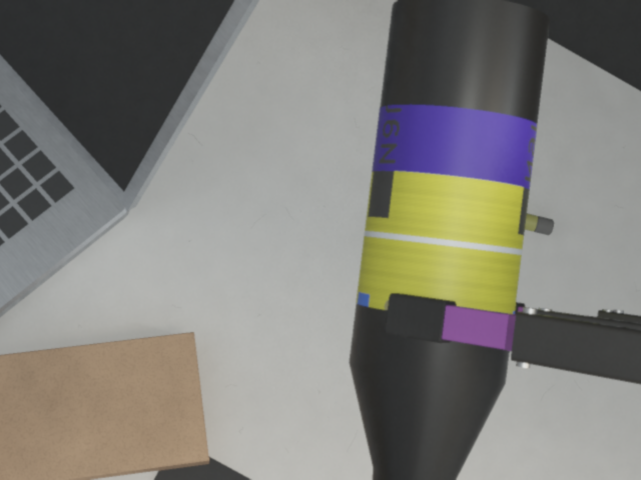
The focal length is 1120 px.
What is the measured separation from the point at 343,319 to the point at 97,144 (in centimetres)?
19.7

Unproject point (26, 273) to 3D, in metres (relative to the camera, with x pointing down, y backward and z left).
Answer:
(0.022, -0.716, 0.188)

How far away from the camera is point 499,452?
2.393 ft

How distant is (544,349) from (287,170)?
1.442ft

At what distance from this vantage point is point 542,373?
29.45 inches

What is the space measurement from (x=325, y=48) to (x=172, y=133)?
16.7cm

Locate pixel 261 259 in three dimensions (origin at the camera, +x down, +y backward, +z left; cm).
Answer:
(1.3, -74.9, 3.9)

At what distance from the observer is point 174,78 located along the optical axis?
662 mm

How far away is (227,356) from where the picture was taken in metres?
0.728

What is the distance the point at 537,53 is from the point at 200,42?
0.897 ft

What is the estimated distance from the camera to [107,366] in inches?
27.29

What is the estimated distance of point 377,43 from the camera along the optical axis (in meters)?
0.806

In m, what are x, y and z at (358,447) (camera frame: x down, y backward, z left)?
(0.133, -0.720, -0.024)

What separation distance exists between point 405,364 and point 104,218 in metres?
0.378

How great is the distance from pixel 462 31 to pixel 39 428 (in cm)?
40.2

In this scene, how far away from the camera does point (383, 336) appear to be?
0.407 meters

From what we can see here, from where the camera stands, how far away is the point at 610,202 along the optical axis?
0.790 meters

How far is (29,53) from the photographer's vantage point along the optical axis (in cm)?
73.0
